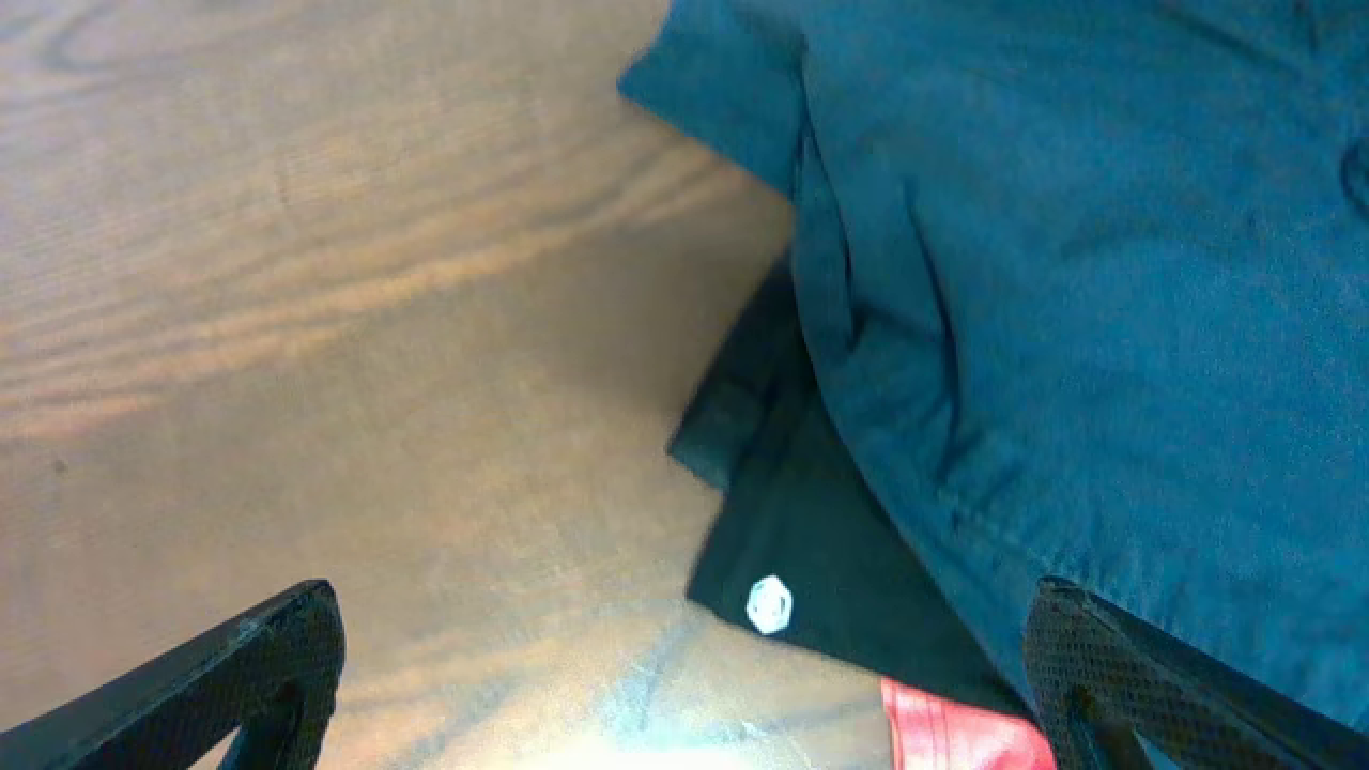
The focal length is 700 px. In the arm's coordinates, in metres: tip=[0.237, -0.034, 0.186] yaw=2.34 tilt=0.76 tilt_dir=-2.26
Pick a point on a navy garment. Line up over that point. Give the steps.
Navy garment: at (1066, 170)
Where the gripper would land: (731, 626)
Gap right in the image ≈ 0.142 m
Gap up in the image ≈ 0.177 m
Image right, in the arm's axes = (cos(yaw), sin(yaw)) = (cos(2.34), sin(2.34)) = (-0.696, 0.718)
Image up, in the arm's axes = (-sin(yaw), cos(yaw)) = (-0.718, -0.696)
Move = gap right × image right + gap up × image up = 0.142 × (-0.696, 0.718) + 0.177 × (-0.718, -0.696) = (-0.226, -0.021) m
Goal = tip + move = (0.237, -0.034) + (-0.226, -0.021) = (0.011, -0.055) m
Length of the move = √((-0.226)² + (-0.021)²) = 0.227 m
Already lined up (within 0.02 m)? 0.227 ≥ 0.02, so no
